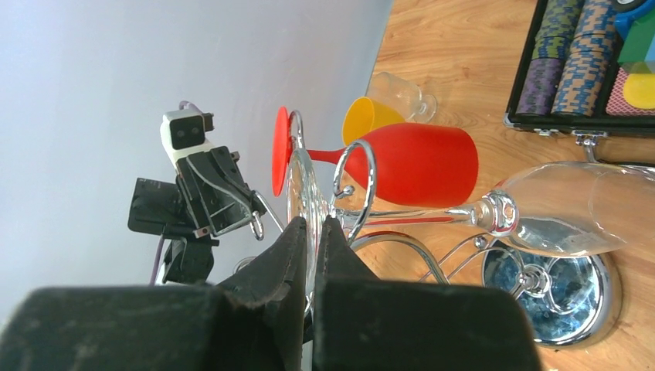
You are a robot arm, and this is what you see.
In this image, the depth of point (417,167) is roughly 0.274 meters.
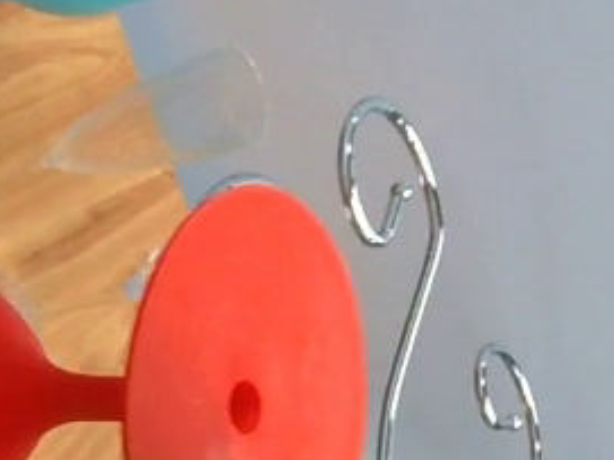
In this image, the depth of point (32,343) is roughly 0.202 meters.
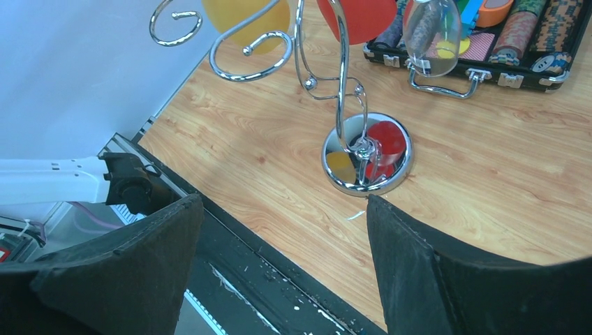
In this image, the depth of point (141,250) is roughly 0.092 meters.
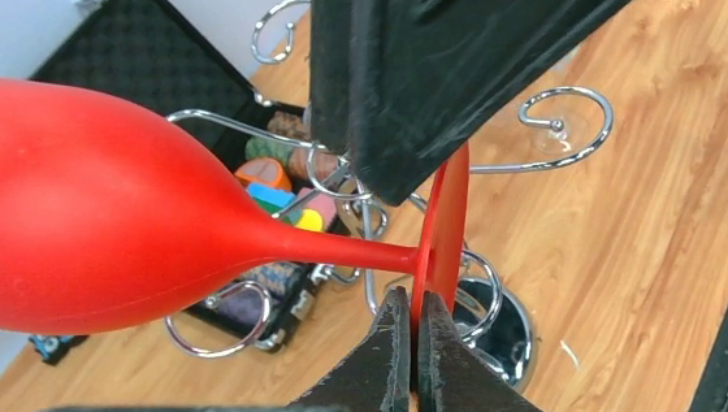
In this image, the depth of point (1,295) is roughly 0.154 meters.
